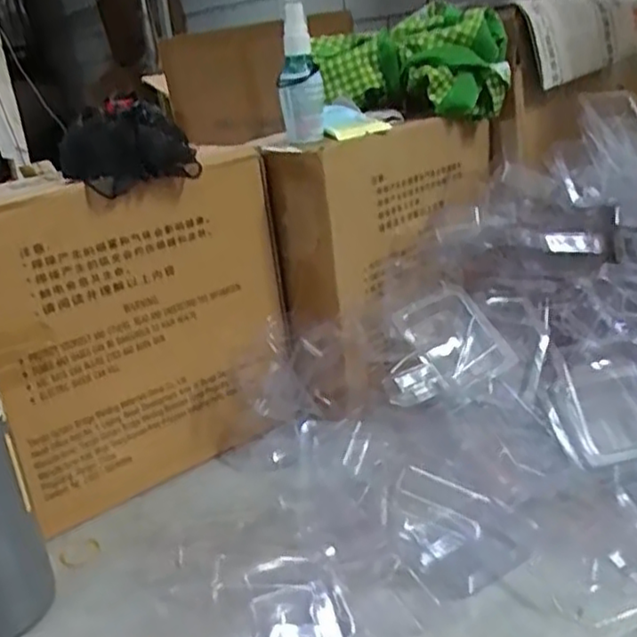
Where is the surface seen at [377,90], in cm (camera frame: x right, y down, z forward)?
(6.4, -24.9, 75.1)

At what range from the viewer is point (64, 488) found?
0.58m

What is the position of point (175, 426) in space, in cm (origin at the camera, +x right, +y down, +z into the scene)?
(-13.0, 9.9, 63.3)

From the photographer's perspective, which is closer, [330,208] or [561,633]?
[561,633]

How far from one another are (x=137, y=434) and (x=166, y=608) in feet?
0.57

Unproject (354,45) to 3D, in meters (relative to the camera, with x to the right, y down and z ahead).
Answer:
(0.038, -0.290, 0.731)

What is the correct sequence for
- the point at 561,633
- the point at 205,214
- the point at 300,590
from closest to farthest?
the point at 561,633
the point at 300,590
the point at 205,214

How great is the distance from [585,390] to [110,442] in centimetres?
40.3

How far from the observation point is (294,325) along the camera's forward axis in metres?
0.66

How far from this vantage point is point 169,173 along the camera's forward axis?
561mm

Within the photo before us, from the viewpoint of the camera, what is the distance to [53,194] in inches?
20.46

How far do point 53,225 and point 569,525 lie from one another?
0.44m

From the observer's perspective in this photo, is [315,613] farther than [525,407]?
No

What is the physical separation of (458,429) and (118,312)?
0.990 ft

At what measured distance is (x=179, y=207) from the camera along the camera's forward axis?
1.915ft

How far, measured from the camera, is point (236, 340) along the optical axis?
2.138 feet

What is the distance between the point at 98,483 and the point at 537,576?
1.196ft

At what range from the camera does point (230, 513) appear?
1.859 ft

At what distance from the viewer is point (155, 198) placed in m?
0.56

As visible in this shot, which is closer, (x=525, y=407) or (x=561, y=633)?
(x=561, y=633)

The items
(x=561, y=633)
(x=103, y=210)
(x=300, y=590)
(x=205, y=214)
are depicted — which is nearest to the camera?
(x=561, y=633)

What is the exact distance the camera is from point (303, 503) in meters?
0.57

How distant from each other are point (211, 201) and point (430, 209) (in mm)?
245
